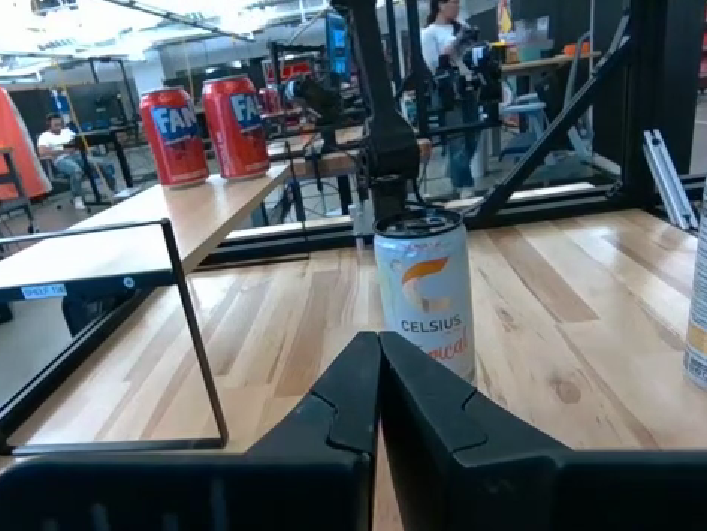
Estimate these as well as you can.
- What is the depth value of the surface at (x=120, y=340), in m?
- About 0.57 meters.
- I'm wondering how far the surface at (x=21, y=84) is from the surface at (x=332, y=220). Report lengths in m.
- It's about 4.33 meters.
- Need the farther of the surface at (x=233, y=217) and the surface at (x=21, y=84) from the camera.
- The surface at (x=21, y=84), by depth.
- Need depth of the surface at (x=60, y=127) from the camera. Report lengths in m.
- Approximately 3.91 meters.
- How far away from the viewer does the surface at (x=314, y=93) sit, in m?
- I'd estimate 1.72 meters.
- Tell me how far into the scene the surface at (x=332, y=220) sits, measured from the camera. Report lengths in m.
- The depth is 0.86 meters.
